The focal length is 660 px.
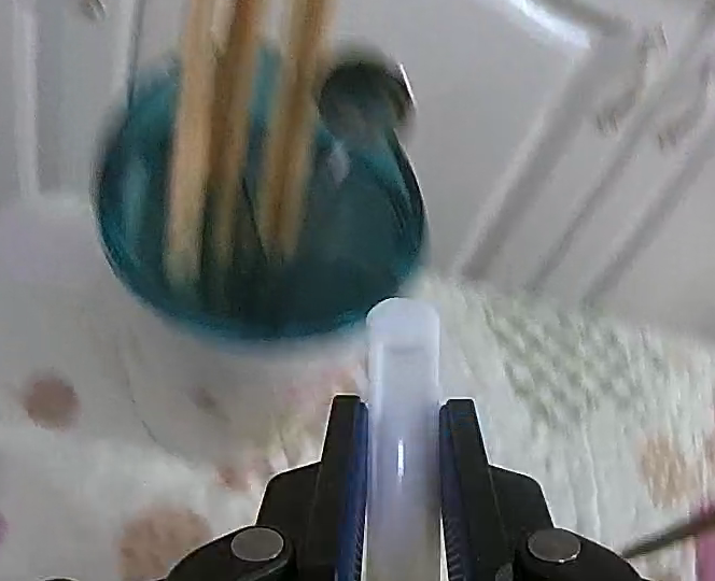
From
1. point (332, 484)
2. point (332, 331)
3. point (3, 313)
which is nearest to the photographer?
point (332, 484)

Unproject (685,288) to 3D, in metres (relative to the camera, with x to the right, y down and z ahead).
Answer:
(0.404, 0.001, 0.752)

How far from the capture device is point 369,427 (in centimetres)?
11.6

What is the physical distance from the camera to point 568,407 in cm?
36.4

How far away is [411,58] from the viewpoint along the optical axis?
1.649 ft

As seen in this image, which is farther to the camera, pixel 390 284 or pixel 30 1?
pixel 30 1

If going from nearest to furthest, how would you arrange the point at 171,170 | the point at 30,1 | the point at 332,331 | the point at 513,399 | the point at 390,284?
1. the point at 332,331
2. the point at 390,284
3. the point at 171,170
4. the point at 513,399
5. the point at 30,1

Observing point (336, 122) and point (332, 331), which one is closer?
point (332, 331)

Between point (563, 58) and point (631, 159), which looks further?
point (631, 159)

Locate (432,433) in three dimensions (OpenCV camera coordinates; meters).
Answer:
(0.013, 0.026, 0.117)

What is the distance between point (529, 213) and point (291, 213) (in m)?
0.420

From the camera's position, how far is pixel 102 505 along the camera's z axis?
0.257 meters

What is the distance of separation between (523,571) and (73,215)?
1.112 ft

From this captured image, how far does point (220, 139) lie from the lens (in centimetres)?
25.2

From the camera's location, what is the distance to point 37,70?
0.486 meters

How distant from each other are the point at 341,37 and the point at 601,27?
210 millimetres

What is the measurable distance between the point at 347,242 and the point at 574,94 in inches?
14.21

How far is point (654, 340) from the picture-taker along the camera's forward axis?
1.376ft

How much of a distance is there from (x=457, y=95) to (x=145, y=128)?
1.163 feet

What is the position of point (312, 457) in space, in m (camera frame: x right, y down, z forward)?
(-0.021, 0.078, 0.302)

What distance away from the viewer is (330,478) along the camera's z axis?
0.096m

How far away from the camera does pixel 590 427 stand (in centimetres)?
35.9

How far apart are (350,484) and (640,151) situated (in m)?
0.578
